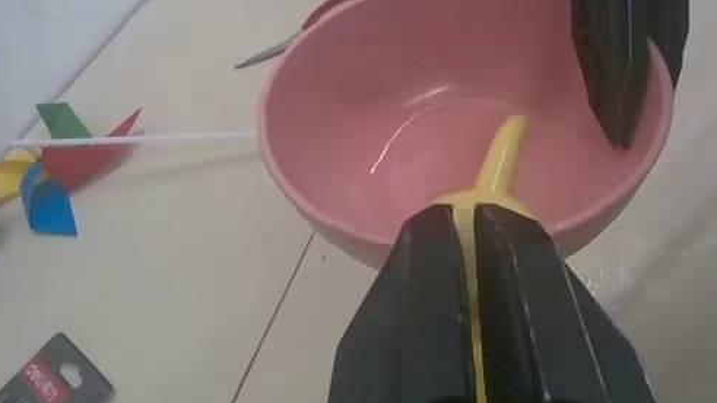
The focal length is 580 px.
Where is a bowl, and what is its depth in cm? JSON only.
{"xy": [384, 105], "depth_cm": 22.2}
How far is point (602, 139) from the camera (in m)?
0.186
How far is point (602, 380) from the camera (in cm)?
5.9
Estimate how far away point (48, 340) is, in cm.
34.6
